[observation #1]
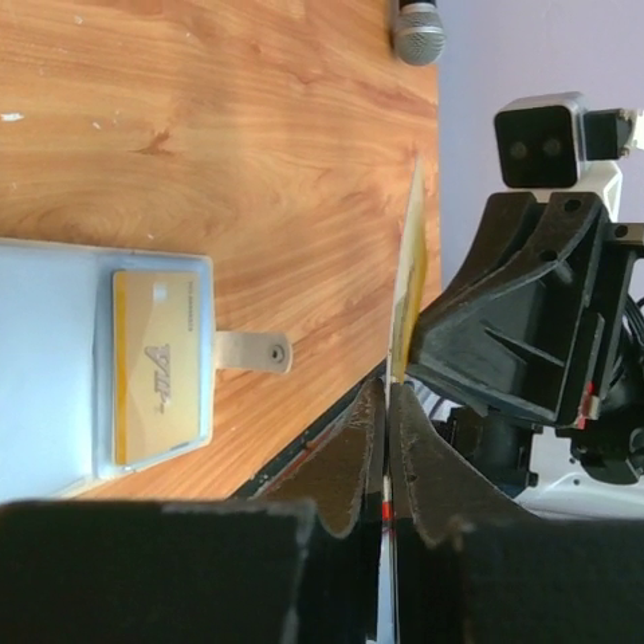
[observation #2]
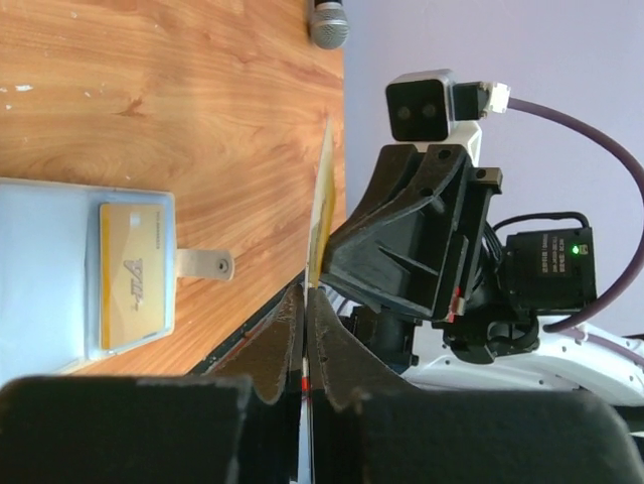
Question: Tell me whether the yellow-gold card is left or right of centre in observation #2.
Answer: Left

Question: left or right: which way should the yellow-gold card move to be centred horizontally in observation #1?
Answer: Right

